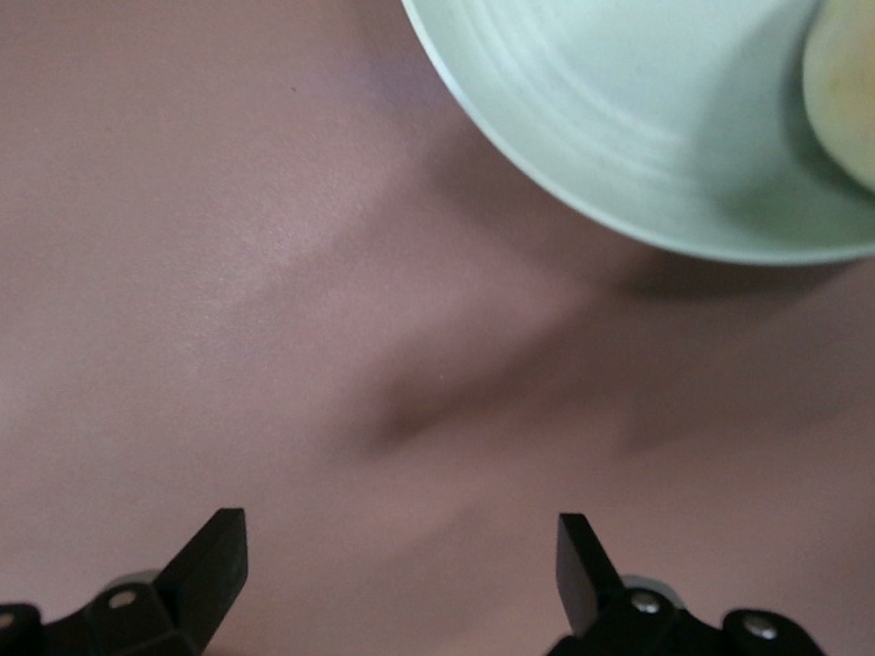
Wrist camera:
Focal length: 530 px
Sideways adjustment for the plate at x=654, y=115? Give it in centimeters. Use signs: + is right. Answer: +7.7
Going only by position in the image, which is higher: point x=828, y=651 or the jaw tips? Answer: the jaw tips
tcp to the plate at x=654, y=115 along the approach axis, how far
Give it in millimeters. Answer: 13
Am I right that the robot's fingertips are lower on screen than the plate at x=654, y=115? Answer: yes
